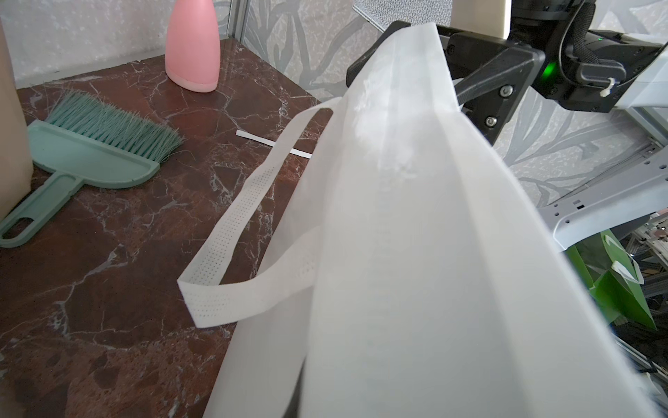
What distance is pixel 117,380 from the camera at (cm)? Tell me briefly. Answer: The camera is separated from pixel 117,380 by 19.0 cm.
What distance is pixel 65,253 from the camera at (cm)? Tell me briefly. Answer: The camera is separated from pixel 65,253 by 21.8 cm.
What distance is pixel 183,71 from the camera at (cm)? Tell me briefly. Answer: The camera is separated from pixel 183,71 by 39.5 cm.
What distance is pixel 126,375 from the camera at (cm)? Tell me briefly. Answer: The camera is separated from pixel 126,375 by 19.4 cm.
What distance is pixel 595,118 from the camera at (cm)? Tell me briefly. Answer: The camera is separated from pixel 595,118 by 56.1 cm.
